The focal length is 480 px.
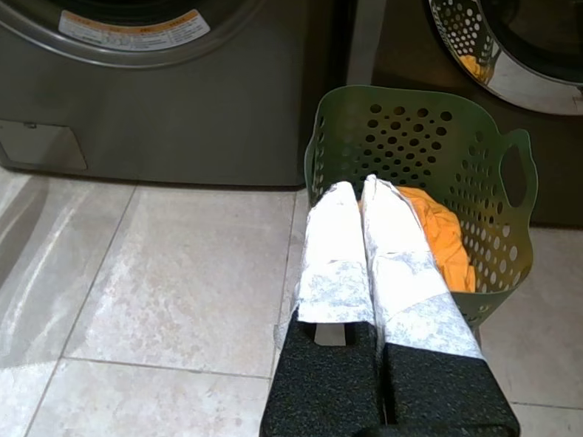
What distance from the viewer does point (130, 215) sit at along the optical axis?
979mm

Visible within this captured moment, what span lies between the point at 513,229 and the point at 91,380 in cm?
66.0

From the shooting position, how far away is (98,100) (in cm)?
86.7

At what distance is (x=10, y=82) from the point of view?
2.801ft

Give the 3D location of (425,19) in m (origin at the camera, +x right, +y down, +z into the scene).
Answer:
(0.199, -0.295, 0.691)

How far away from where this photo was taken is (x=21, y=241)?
36.47 inches

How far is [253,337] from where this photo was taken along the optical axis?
81.4 cm

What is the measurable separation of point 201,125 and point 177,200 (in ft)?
0.614

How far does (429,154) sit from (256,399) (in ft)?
1.660

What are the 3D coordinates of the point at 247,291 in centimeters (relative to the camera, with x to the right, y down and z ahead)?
(-7.8, 13.2, 87.4)

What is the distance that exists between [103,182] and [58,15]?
0.354m

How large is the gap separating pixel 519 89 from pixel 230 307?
1.973 ft

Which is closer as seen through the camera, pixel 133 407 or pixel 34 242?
pixel 133 407

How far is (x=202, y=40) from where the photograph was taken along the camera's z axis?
2.586ft

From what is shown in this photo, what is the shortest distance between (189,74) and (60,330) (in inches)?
18.79

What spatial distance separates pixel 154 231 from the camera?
0.956 metres

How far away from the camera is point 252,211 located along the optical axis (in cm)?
99.9

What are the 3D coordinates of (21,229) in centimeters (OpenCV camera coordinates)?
(-51.5, 2.1, 94.2)

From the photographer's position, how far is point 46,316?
827 mm

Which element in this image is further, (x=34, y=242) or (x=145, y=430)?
(x=34, y=242)
